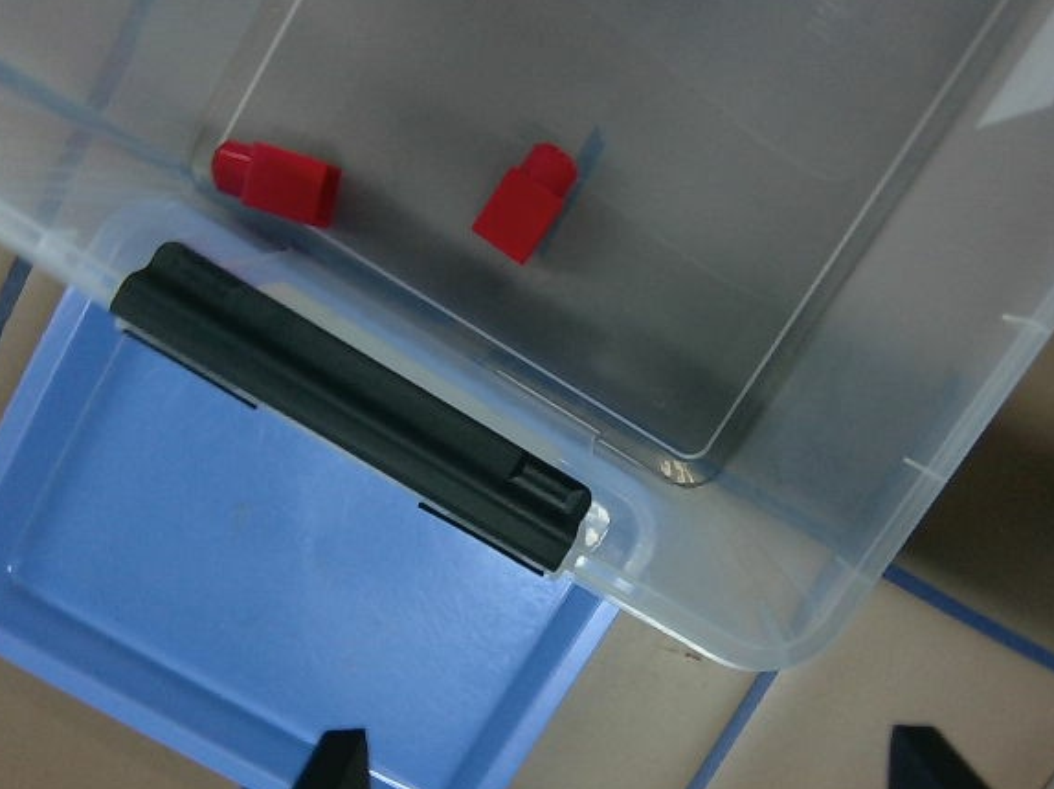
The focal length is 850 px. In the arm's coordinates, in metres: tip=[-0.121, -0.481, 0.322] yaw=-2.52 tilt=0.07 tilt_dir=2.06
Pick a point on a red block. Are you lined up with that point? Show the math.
Red block: pixel (527, 200)
Where the gripper would land: (603, 507)
Offset right in the image ≈ -0.033 m
Offset up in the image ≈ 0.124 m
Image right, in the arm's axes = (cos(yaw), sin(yaw)) = (cos(-2.52), sin(-2.52)) = (-0.813, -0.582)
Image up, in the arm's axes = (-sin(yaw), cos(yaw)) = (0.582, -0.813)
Move = offset right × image right + offset up × image up = -0.033 × (-0.813, -0.582) + 0.124 × (0.582, -0.813) = (0.099, -0.082) m
Target = tip + move = (-0.121, -0.481) + (0.099, -0.082) = (-0.022, -0.563) m
Length of the move = √(0.099² + (-0.082)²) = 0.129 m
Lined up (within 0.02 m)? 0.129 ≥ 0.02, so no
